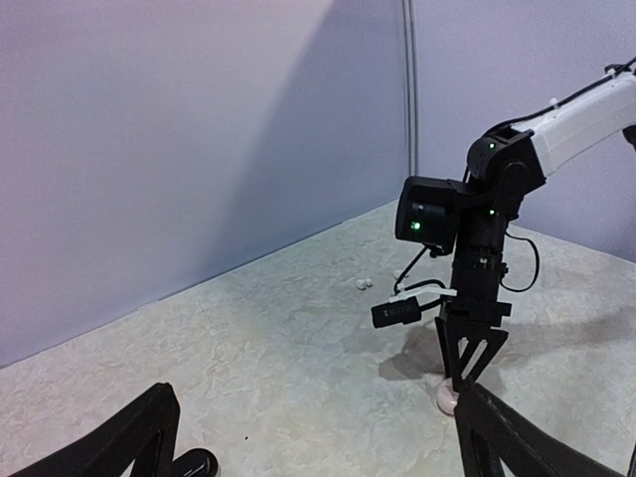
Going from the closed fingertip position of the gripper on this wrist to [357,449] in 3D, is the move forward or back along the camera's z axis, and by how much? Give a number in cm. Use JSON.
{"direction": "forward", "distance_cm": 20.1}

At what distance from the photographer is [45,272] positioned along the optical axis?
1.423 ft

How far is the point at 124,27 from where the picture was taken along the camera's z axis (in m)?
0.417

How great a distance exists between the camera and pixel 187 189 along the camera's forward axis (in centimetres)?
57.8

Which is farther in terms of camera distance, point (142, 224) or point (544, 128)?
point (142, 224)

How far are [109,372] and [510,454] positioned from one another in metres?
0.504

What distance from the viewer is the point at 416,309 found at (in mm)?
336

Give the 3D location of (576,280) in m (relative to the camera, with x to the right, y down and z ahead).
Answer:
(0.490, 0.087, 0.499)

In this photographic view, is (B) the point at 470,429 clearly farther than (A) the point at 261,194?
No

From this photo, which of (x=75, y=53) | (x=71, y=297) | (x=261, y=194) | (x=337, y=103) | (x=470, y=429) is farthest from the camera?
(x=337, y=103)

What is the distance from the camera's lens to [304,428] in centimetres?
32.3

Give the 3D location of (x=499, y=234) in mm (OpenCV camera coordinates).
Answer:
(194, 0, 321)

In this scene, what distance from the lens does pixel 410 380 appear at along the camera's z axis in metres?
0.372

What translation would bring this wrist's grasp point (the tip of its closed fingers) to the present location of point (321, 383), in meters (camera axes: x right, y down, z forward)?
(0.007, 0.128, 0.291)

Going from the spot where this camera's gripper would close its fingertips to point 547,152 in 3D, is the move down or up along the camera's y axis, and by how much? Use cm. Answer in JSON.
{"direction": "up", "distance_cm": 13.4}

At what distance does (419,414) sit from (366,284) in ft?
0.889

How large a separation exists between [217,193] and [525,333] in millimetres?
575

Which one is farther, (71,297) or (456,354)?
(71,297)

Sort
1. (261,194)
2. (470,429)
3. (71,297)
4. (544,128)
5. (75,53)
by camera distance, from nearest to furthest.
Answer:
1. (470,429)
2. (544,128)
3. (75,53)
4. (71,297)
5. (261,194)

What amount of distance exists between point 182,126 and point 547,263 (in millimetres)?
739

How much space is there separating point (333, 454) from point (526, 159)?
349mm

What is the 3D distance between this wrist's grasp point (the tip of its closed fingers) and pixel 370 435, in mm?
274

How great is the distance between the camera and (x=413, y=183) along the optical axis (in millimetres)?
327

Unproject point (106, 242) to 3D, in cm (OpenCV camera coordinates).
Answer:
(-35.3, 1.5, 49.9)

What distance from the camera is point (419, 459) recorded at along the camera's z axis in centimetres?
27.2

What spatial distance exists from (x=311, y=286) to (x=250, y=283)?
0.368ft

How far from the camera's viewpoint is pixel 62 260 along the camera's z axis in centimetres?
45.1
